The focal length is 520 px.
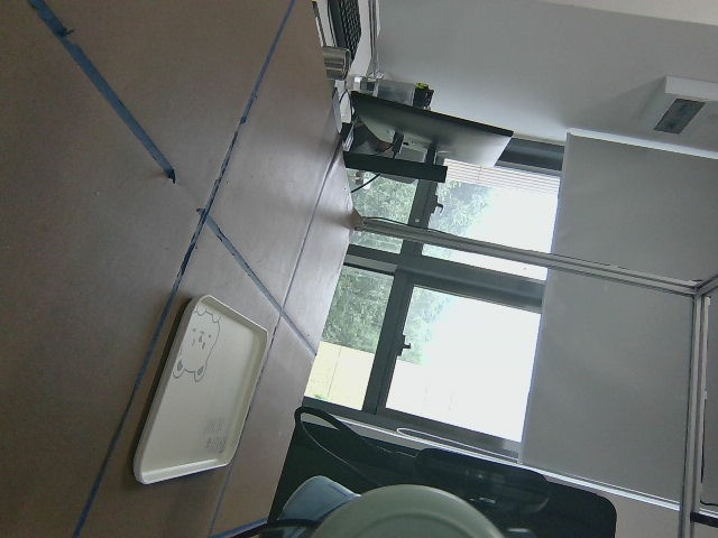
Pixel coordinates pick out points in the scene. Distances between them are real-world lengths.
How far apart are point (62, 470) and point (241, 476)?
544 millimetres

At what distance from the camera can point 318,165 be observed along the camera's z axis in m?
1.007

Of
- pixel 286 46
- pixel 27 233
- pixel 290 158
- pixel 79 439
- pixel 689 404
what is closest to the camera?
pixel 27 233

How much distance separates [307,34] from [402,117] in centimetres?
29.5

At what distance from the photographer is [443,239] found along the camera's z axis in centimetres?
140.6

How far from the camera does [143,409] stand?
1.832ft

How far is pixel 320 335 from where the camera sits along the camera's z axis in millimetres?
1354

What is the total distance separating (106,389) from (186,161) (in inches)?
9.35

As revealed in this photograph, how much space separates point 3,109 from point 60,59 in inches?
2.28

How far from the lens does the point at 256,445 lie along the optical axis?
3.273ft

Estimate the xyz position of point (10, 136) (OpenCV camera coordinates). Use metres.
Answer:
(-0.221, -0.086, 0.329)

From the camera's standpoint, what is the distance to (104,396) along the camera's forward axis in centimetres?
48.6

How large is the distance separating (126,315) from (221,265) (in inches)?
7.63

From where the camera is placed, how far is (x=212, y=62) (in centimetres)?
54.9

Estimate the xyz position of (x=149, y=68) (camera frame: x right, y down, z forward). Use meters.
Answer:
(-0.181, -0.176, 0.450)

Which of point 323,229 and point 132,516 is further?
point 323,229

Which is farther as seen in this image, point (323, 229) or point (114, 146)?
point (323, 229)

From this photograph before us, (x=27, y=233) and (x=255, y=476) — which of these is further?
(x=255, y=476)

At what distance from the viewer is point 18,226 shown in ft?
1.150

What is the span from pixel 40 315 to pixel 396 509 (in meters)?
0.321

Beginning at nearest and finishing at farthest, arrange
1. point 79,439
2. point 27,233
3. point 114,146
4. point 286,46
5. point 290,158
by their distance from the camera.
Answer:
point 27,233, point 114,146, point 79,439, point 286,46, point 290,158

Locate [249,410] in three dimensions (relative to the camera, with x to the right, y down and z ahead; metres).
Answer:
(-0.193, 0.244, 0.916)

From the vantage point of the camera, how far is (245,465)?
3.151 feet
